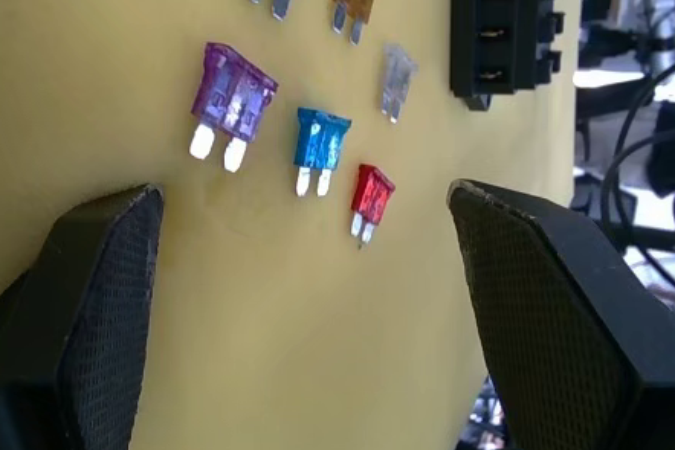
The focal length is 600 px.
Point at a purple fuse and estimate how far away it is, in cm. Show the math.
Pixel: (234, 95)
Edge pixels: (199, 159), (244, 60)
Size in pixels = √((244 - 199)² + (159 - 60)²) = 109 px
Actual size ≈ 2.0 cm
Distance from the camera = focal length · actual size / size in pixels = 600 · 2.0 / 109 = 11.0 cm
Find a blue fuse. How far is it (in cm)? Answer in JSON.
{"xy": [321, 128], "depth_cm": 13.6}
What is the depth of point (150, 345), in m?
0.099
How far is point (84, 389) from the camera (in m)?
0.061
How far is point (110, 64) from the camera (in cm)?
9.0
